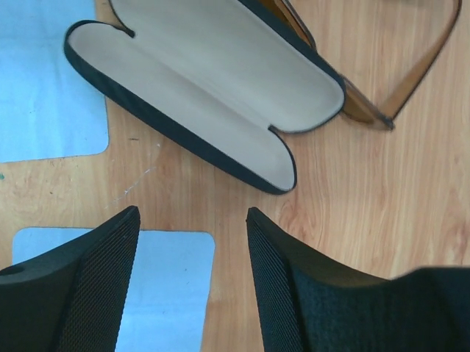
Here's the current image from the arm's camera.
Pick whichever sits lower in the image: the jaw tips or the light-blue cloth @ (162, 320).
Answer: the light-blue cloth @ (162, 320)
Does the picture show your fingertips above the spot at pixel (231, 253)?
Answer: yes
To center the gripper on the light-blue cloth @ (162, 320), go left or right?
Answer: left
